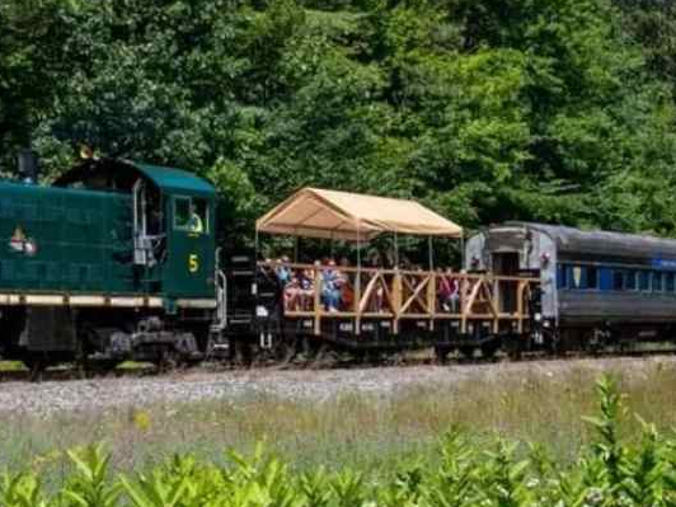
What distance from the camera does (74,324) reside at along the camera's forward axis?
935 inches

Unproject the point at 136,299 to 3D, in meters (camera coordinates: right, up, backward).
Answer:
(-3.57, -0.81, -24.55)

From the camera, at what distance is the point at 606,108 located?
56504mm

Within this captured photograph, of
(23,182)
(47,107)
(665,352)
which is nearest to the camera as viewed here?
(23,182)

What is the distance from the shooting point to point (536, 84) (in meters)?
51.4

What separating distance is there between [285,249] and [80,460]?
34279 millimetres

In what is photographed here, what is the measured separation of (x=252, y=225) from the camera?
3486 cm

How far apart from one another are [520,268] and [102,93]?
442 inches

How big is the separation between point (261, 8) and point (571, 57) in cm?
1668

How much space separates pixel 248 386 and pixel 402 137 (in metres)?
27.6

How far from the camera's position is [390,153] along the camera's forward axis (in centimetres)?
4300

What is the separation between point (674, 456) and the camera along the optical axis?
6196mm

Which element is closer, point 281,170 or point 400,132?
point 281,170

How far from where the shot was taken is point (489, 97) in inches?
1846

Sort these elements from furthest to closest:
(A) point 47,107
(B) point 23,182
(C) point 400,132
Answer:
(C) point 400,132
(A) point 47,107
(B) point 23,182

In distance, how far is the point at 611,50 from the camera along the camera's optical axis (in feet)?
205

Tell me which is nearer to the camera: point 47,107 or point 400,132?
point 47,107

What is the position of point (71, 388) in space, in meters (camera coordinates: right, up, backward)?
(-3.61, -1.83, -18.75)

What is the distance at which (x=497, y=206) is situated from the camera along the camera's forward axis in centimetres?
4766

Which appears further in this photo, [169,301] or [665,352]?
[665,352]

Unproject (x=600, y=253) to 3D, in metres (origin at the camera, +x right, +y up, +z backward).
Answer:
(6.65, 0.01, -35.96)

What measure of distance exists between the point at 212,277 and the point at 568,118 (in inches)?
1099

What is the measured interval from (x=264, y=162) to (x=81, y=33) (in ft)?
19.1
